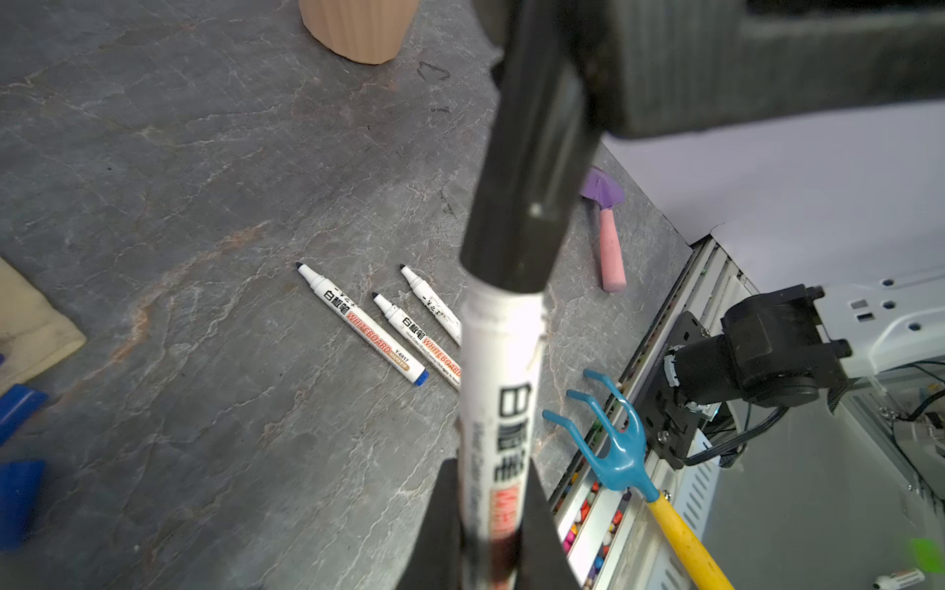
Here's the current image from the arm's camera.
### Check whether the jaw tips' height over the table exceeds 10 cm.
yes

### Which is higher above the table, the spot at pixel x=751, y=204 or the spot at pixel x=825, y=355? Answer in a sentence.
It's the spot at pixel x=825, y=355.

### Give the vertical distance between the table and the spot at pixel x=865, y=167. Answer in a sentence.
It's 19 cm up.

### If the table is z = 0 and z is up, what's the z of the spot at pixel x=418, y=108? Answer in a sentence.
It's 0 cm up.

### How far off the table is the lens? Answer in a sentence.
It's 25 cm up.

